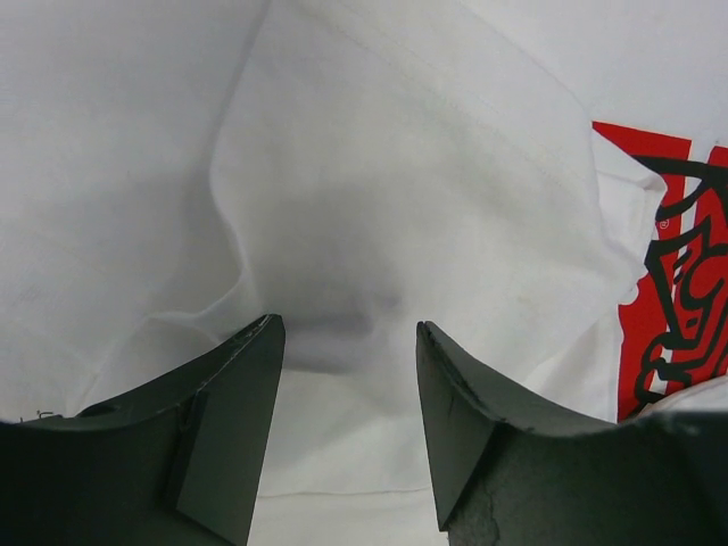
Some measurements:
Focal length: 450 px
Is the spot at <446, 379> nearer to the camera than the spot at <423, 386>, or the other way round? The spot at <446, 379>.
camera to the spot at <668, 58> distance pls Approximately 17.8 cm.
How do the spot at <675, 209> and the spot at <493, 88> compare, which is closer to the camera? The spot at <493, 88>.
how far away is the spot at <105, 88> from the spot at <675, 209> Approximately 23.8 cm.
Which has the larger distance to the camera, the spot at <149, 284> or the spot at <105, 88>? The spot at <149, 284>.
